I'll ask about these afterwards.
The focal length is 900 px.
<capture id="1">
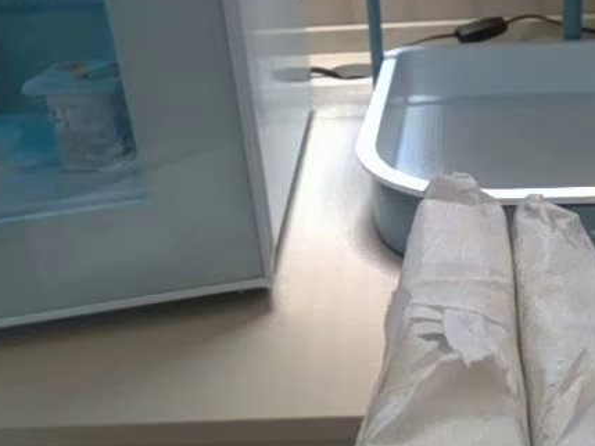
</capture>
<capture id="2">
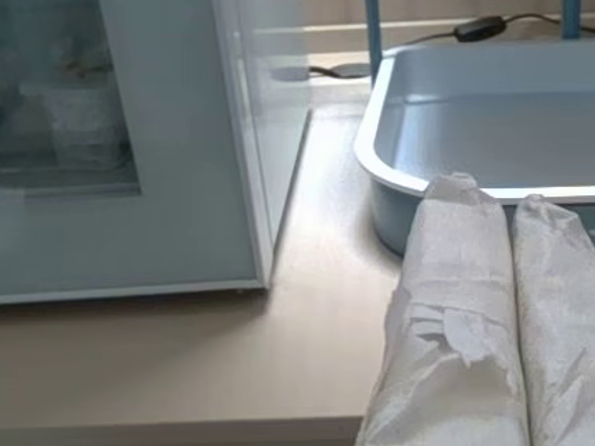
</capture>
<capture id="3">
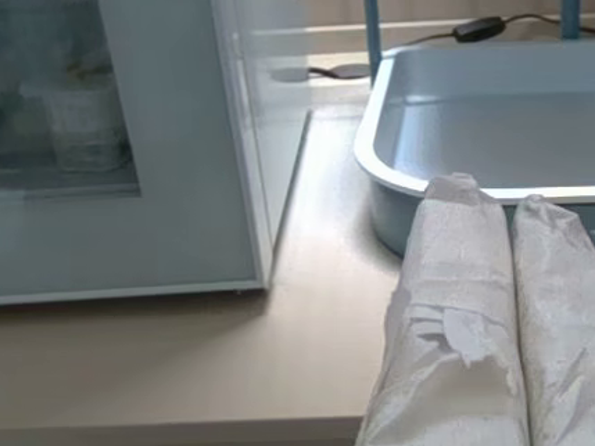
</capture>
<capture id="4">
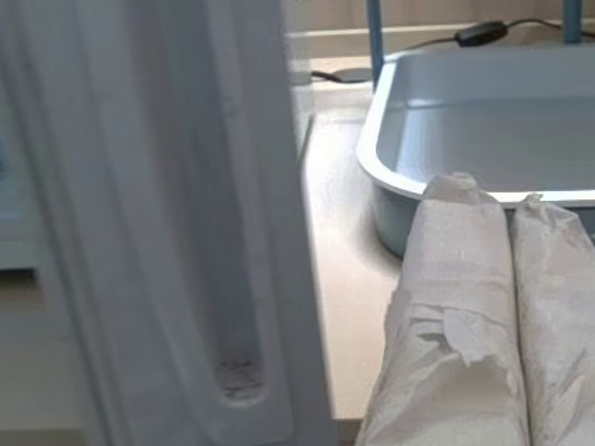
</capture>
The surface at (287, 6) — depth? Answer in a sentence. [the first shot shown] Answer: It's roughly 27.6 inches from the lens.
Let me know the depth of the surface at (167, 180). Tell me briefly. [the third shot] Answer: Roughly 20.8 inches.
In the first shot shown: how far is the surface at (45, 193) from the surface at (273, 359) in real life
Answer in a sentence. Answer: I get 8.3 inches.
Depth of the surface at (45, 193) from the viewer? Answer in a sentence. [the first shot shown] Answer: Its depth is about 24.5 inches.
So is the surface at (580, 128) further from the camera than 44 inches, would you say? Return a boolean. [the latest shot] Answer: False
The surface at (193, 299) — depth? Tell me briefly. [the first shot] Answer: 22.8 inches, roughly.
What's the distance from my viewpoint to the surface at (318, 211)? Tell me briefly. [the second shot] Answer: Around 26.2 inches.
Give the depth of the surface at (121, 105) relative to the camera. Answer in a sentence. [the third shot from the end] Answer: The surface at (121, 105) sits about 20.4 inches away.
